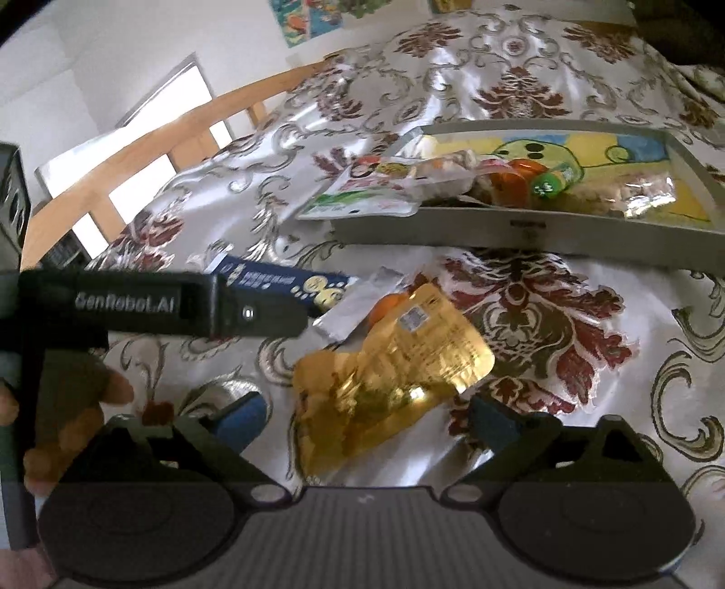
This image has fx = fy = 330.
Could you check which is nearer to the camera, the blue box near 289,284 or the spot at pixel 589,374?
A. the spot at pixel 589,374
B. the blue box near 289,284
A. the spot at pixel 589,374
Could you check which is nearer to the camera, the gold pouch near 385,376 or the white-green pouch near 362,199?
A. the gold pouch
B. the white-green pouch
A. the gold pouch
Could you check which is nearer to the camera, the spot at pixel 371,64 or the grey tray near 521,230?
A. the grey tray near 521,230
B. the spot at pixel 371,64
A. the grey tray near 521,230
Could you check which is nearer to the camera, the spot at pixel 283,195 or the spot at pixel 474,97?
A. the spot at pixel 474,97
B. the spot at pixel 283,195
B. the spot at pixel 283,195
